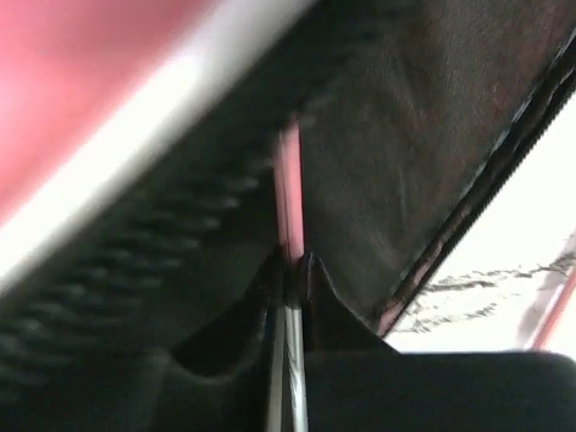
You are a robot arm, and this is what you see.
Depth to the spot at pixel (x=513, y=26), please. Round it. 13cm
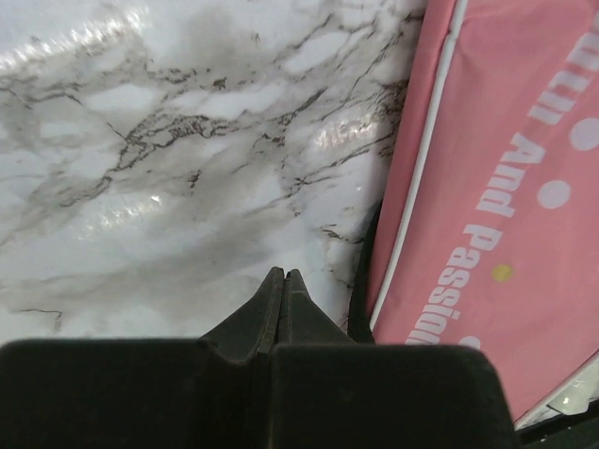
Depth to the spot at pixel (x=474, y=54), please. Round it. 12cm
